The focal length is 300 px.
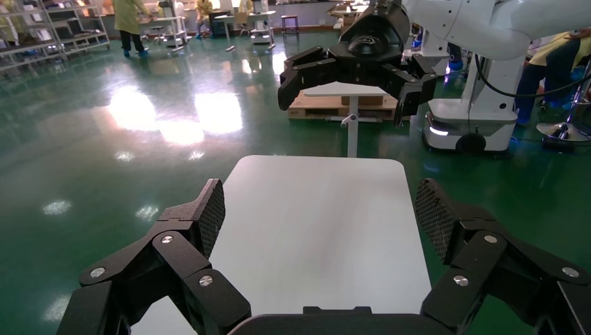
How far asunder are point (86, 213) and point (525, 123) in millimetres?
3487

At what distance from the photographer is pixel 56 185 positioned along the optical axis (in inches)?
82.31

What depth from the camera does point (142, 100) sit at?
3.334m

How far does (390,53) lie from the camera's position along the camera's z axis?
325 mm

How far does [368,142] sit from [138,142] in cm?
191.3

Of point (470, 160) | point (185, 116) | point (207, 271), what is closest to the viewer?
point (207, 271)

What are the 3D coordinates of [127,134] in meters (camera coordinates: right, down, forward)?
(-1.506, -0.329, 2.695)

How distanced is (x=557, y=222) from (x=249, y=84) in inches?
127.31

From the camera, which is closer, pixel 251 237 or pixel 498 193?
pixel 251 237

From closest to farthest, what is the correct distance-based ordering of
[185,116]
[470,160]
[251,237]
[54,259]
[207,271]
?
[207,271], [251,237], [54,259], [470,160], [185,116]

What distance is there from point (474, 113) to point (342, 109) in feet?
3.357

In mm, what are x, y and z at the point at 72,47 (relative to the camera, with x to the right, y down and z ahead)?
(-3894, -2154, 5214)

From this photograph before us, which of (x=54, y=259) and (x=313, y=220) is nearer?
(x=313, y=220)

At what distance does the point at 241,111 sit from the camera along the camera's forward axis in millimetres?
3117

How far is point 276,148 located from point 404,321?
2.460m

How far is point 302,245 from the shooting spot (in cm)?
71.3

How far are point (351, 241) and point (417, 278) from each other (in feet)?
0.538

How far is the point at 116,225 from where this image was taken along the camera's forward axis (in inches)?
70.09

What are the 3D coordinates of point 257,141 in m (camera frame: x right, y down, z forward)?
(-0.334, -0.257, 2.615)

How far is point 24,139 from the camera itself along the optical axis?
261.9 cm

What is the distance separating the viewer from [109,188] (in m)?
2.074

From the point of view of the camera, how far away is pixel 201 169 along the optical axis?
2259mm

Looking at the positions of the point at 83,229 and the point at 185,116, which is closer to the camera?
the point at 83,229
